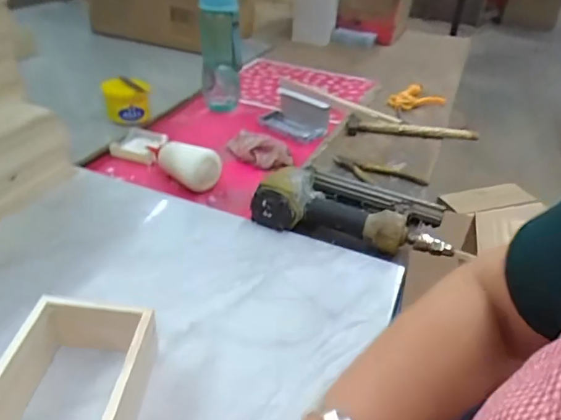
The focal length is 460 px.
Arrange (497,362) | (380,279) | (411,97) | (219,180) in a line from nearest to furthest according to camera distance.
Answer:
(497,362) < (380,279) < (219,180) < (411,97)

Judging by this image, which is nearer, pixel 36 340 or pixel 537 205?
pixel 36 340

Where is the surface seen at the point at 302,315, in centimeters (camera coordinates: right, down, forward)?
(2.3, 11.2, 48.0)

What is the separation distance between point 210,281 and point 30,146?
33.3 centimetres

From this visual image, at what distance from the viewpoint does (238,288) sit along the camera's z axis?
0.504 m

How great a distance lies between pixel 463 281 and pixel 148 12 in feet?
3.715

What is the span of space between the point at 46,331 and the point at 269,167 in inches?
17.06

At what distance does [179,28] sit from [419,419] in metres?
1.118

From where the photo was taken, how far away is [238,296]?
0.493m

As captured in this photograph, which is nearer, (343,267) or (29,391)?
(29,391)

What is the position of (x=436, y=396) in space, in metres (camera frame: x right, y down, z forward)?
(0.098, 0.117, 0.286)

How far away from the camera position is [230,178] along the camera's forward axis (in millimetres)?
725

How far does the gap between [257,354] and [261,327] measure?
0.103ft

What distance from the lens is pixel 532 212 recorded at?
4.249 ft

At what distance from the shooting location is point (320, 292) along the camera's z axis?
1.668 feet

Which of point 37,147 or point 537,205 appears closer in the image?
point 37,147

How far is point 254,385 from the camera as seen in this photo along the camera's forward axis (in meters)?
0.411

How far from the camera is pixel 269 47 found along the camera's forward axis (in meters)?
1.420

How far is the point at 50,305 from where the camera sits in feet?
1.320

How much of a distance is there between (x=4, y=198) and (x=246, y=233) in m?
0.316

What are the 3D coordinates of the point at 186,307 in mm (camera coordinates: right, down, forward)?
(-100, 104, 486)

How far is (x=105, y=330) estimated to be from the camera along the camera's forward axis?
16.44 inches

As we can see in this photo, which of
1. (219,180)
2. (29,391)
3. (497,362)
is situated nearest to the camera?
(497,362)
